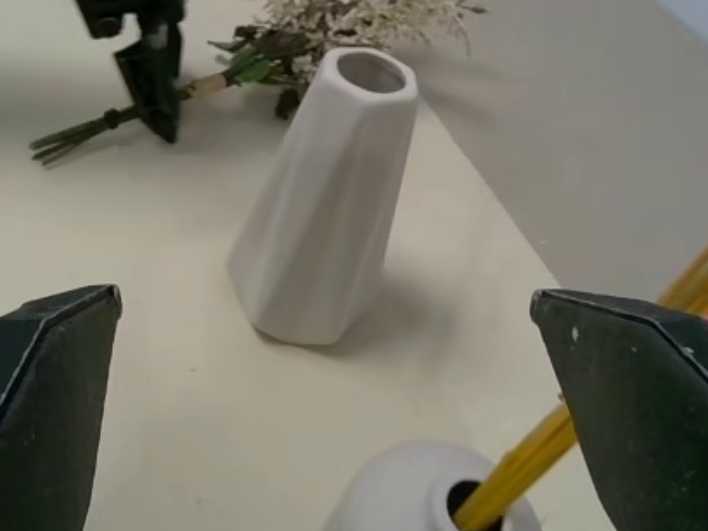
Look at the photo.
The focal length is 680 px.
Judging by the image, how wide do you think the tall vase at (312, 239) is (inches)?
2.3
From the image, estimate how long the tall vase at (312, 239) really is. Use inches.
5.7
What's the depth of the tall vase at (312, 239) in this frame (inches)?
11.9
